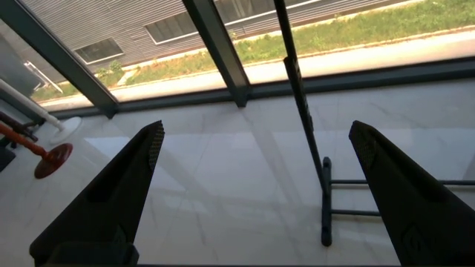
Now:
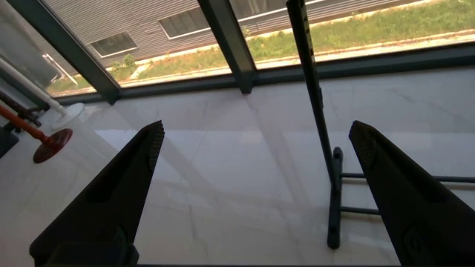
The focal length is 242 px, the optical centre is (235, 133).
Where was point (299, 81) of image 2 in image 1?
[290, 95]
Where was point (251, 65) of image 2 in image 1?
[245, 79]
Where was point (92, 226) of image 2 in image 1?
on the gripper
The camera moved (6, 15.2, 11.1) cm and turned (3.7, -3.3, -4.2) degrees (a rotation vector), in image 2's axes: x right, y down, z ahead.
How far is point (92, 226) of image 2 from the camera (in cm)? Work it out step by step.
Match in image 1: it moves with the camera, so can't triangulate
Estimated depth ≈ 13.6 cm
